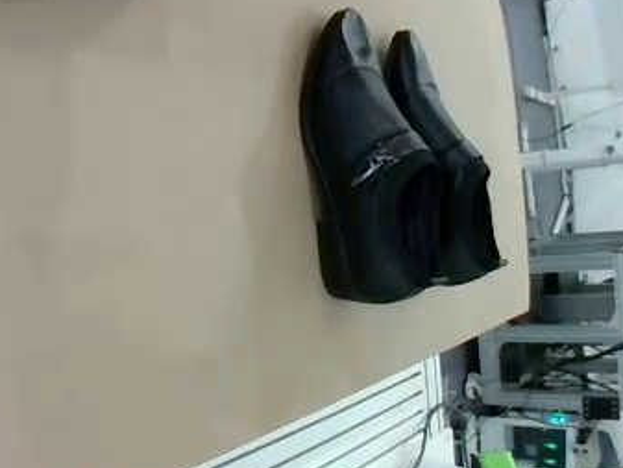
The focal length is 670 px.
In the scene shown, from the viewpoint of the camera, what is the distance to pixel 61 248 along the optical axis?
0.400 m

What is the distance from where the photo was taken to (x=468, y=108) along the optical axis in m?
0.874

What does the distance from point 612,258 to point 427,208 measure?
7.305ft

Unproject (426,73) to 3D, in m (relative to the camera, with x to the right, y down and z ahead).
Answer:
(0.123, -0.174, 0.705)

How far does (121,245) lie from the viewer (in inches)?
17.20

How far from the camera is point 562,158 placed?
273.0 centimetres

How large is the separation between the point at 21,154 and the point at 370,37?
42.4 cm

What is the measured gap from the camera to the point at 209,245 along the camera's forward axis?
50.0cm

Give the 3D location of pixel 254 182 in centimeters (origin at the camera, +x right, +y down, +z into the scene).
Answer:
(-4.6, -4.2, 54.2)

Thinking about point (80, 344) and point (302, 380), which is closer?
point (80, 344)

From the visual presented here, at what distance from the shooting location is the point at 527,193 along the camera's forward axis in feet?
11.357

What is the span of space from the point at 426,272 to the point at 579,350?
8.190ft

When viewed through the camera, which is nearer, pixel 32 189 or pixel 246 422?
pixel 32 189

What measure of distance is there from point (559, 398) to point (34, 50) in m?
2.697

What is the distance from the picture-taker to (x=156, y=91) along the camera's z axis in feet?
1.532

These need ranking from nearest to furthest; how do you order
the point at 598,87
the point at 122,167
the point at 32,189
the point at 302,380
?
the point at 32,189 < the point at 122,167 < the point at 302,380 < the point at 598,87

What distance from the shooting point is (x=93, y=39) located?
0.426 m

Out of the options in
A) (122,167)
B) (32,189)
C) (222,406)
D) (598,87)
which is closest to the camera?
(32,189)

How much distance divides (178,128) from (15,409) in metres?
0.230

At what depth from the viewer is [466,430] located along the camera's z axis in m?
2.885

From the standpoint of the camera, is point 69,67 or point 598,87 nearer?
point 69,67

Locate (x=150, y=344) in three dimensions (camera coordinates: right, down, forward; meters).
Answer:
(-0.110, 0.075, 0.449)

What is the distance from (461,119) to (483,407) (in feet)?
7.530
